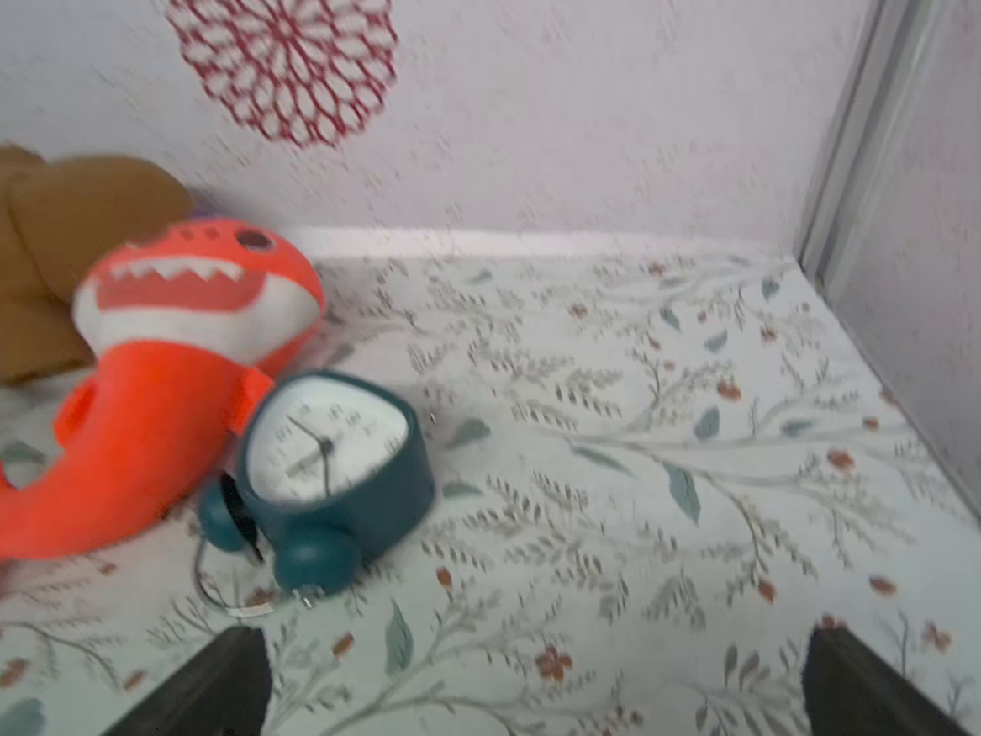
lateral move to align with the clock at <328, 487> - Left: 10.0 cm
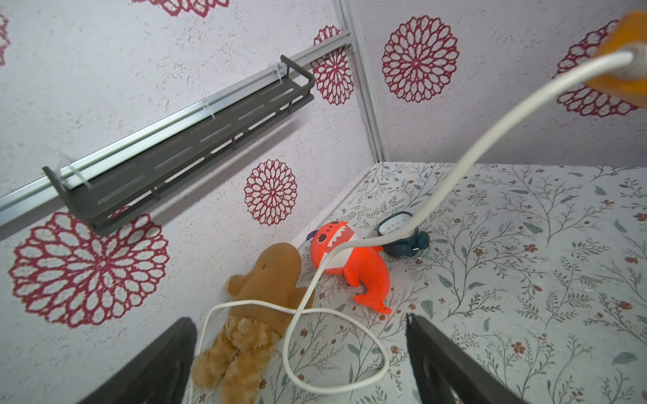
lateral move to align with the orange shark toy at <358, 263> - Right: 10.0 cm
